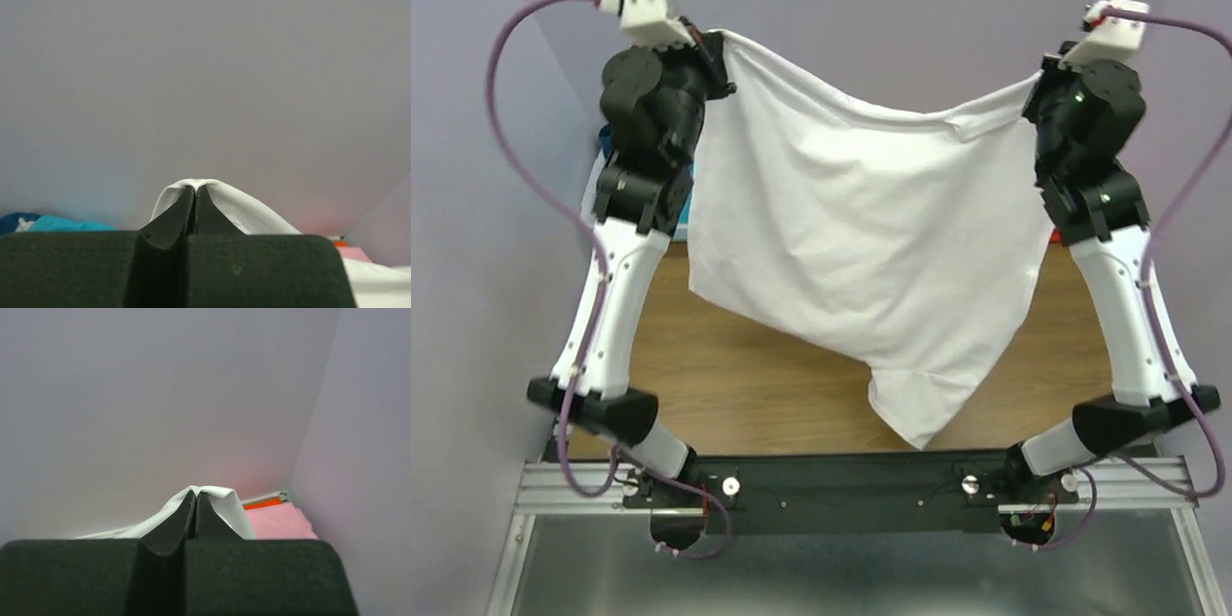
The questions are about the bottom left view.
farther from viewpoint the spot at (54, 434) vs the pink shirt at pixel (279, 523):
pink shirt at pixel (279, 523)
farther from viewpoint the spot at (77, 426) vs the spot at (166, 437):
spot at (166, 437)
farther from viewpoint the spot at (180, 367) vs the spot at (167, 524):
spot at (180, 367)
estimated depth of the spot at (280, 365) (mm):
486
